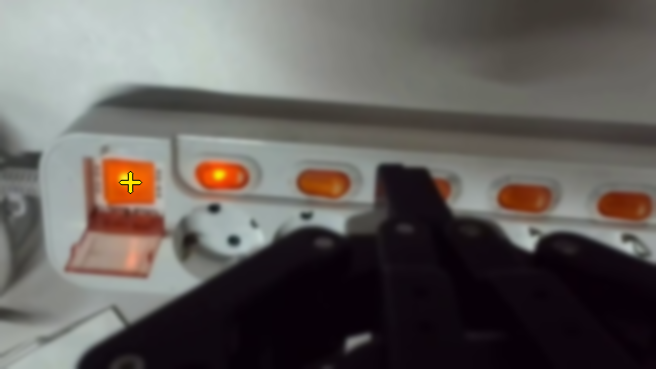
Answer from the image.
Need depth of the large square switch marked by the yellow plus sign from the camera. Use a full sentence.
The z-distance from the camera to the large square switch marked by the yellow plus sign is 246 mm.
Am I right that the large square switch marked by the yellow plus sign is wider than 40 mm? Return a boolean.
False
